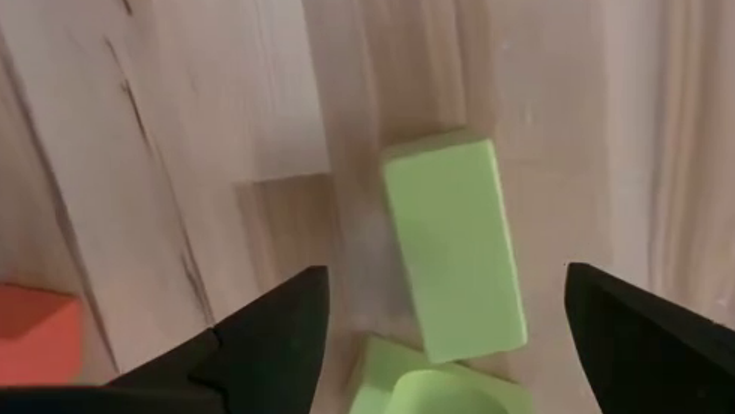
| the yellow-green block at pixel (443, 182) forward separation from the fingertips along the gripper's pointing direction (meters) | 0.031 |
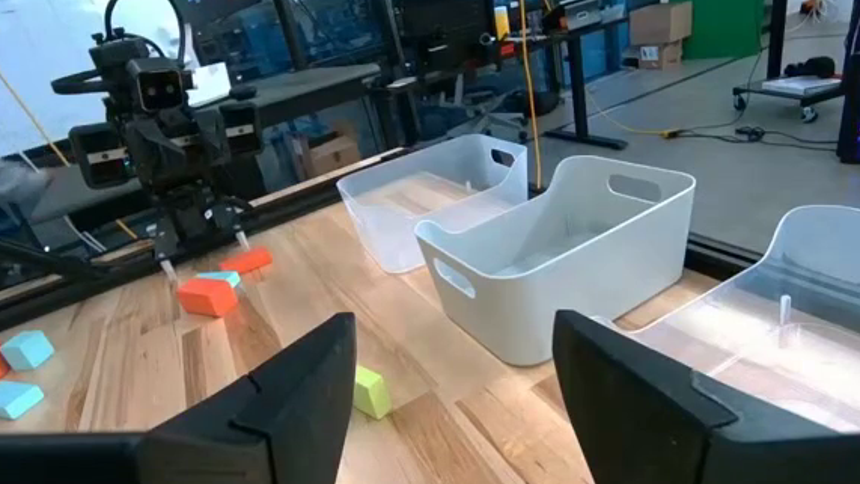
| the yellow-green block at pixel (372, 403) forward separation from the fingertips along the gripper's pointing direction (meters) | 0.179 |
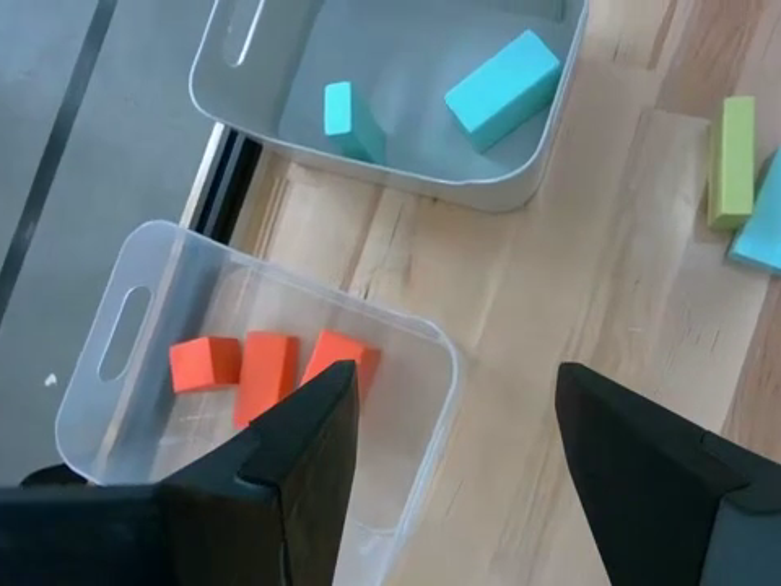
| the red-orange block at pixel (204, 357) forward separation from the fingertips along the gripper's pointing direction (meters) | 0.188 |
